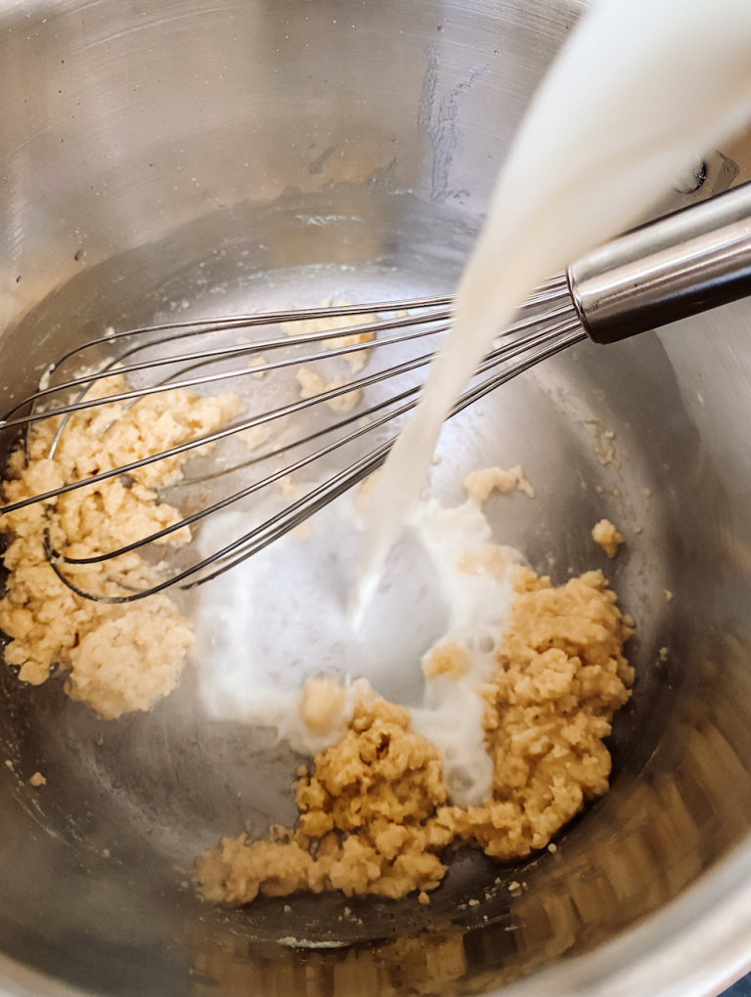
Planning a pinch grasp: is the milk puddle narrower than the 5 cm finger gap?

nope

Could you estimate how far the milk puddle is from the camera, in centimetres? Tell me briefly.

Maybe 26.2 cm.

From the image, estimate how long the lumpy dough clump at (x=405, y=771) really is. (Unit: centimetres) Tell me briefly.

About 12.4 cm, I think.

Depth reading at the lumpy dough clump at (x=405, y=771), in centimetres? Tell me briefly.

Close to 23.1 cm.

Compute the norm of the vector from the lumpy dough clump at (x=405, y=771) to the milk puddle at (x=389, y=645). (Unit: centimetres) Tell me briefly.

I'd say 4.2 cm.

